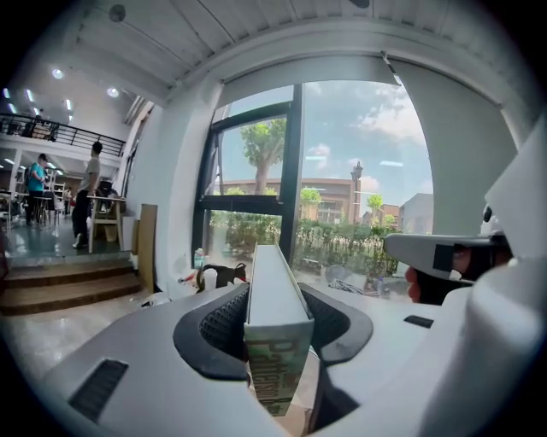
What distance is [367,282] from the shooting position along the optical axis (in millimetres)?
709

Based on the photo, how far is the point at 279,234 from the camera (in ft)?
3.075

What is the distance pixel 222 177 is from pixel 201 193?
0.840 ft

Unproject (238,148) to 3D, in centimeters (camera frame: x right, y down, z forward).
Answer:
(-30.0, -66.4, 111.0)

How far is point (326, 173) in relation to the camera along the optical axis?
795 millimetres

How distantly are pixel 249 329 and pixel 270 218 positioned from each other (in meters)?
0.910

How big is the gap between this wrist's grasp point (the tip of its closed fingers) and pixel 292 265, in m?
0.865

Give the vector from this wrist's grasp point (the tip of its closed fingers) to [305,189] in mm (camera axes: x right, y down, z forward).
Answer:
(230, -262, 750)

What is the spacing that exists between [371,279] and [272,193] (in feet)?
3.070

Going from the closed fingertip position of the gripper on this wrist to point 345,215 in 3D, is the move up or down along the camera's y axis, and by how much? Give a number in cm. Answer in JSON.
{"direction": "up", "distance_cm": 7.8}

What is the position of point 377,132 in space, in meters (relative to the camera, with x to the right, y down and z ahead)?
(0.705, -0.576, 0.616)

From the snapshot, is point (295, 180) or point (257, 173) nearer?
point (295, 180)

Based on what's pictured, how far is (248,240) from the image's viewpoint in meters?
1.058

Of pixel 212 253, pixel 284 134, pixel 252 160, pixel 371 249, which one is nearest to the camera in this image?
pixel 371 249

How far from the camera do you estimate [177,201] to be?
97.9 cm

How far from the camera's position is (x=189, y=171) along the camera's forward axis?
41.00 inches

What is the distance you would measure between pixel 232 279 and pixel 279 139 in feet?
3.672

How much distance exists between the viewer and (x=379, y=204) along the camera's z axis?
0.665 m

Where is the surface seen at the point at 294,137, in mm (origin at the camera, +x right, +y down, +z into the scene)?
(161, -558, 791)

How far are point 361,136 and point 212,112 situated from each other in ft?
4.784

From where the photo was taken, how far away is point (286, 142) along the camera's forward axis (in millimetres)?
815

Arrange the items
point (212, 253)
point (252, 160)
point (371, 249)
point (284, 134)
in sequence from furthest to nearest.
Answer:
point (212, 253)
point (252, 160)
point (284, 134)
point (371, 249)

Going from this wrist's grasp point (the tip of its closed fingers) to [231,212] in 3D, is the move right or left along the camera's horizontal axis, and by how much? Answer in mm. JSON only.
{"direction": "left", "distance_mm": 365}

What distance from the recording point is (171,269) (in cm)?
94.4

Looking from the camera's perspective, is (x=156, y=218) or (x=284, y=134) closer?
(x=284, y=134)

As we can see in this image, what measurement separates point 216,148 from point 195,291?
1.355m

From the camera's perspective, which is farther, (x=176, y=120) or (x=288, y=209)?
(x=176, y=120)
